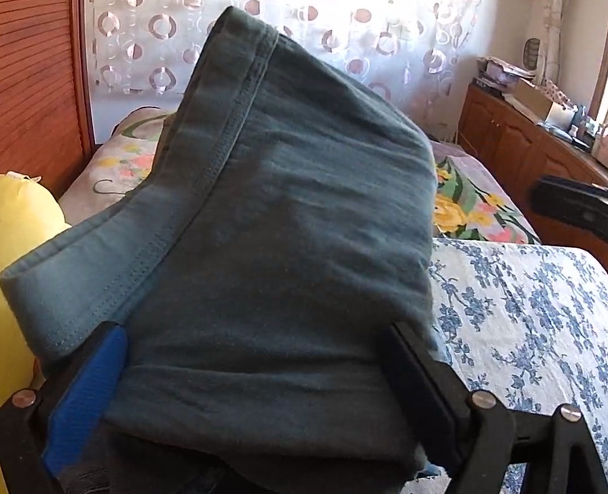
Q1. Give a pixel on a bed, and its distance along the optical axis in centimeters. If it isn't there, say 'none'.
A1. 532,309, 31.8 cm

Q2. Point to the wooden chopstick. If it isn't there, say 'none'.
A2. none

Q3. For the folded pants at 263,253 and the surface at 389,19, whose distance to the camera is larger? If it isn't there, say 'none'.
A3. surface at 389,19

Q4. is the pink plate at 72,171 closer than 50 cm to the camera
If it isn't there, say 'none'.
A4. none

